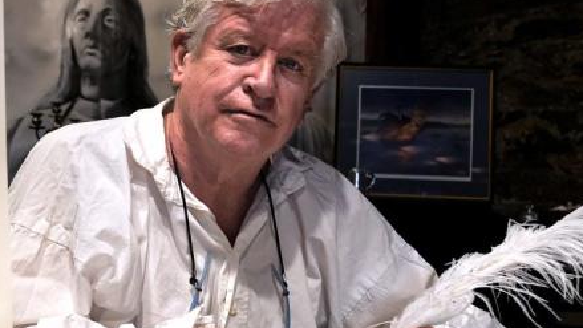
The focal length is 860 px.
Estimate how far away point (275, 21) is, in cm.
106.7
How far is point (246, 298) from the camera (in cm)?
113.4
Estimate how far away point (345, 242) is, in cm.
118.2
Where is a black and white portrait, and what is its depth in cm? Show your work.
Position in the image: (108, 40)
Opposite edges: (7, 27), (360, 59)
Size in the image = sqrt((360 - 7)^2 + (59 - 27)^2) = 354 px
Real size: about 106.7 cm
Depth = focal length * real size / size in the image = 860 * 106.7 / 354 = 259.2 cm
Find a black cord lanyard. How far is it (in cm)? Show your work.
Position in the image: (278, 252)
Opposite edges: (169, 154), (291, 324)
Size in the image = sqrt((291 - 169)^2 + (324 - 154)^2) = 209 px
Real size: about 27.9 cm
Depth = focal length * real size / size in the image = 860 * 27.9 / 209 = 114.8 cm
